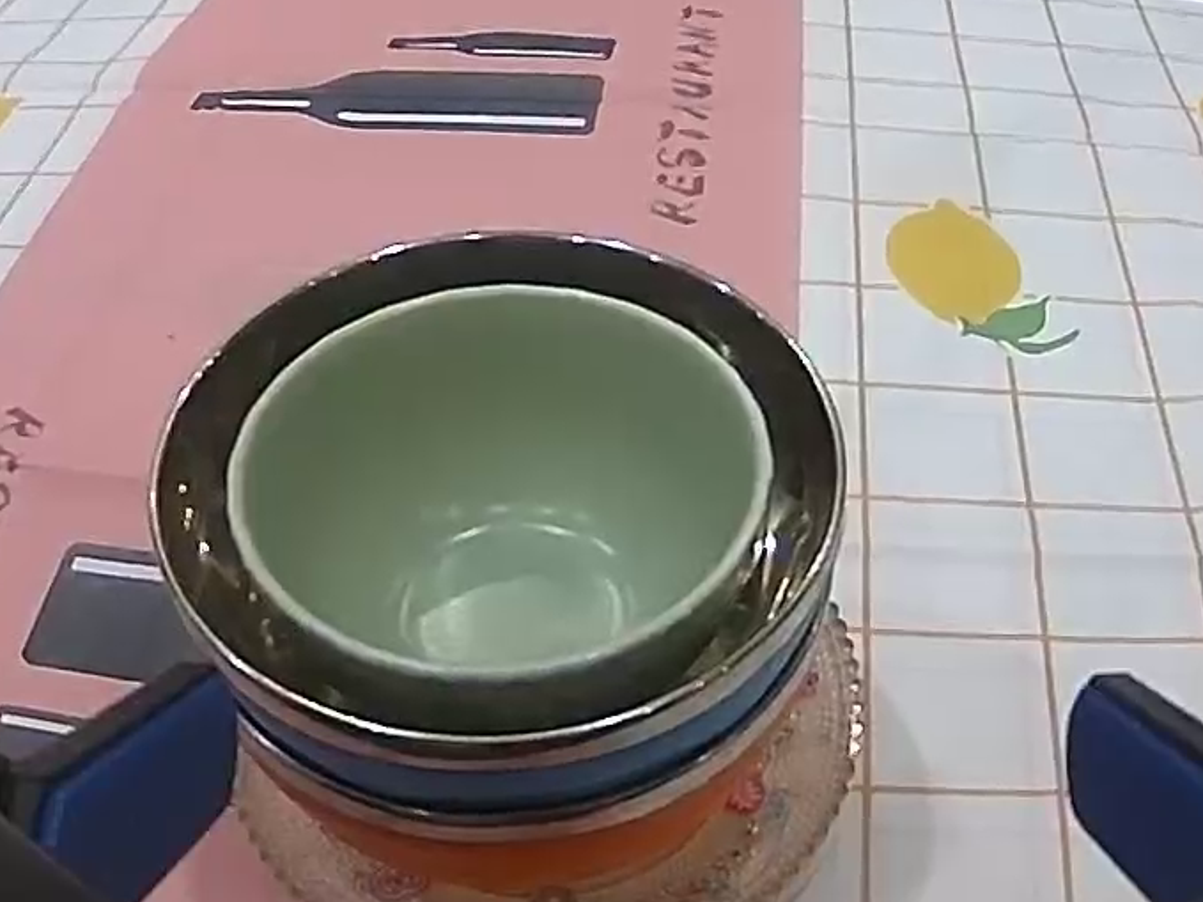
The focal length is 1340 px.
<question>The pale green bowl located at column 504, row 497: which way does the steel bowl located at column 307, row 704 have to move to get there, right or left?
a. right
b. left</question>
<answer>a</answer>
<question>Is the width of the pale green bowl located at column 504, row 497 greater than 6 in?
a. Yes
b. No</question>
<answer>b</answer>
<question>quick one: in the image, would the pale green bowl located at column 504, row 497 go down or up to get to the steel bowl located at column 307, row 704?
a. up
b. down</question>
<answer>b</answer>
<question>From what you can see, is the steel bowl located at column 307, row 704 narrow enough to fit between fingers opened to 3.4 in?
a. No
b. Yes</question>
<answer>a</answer>
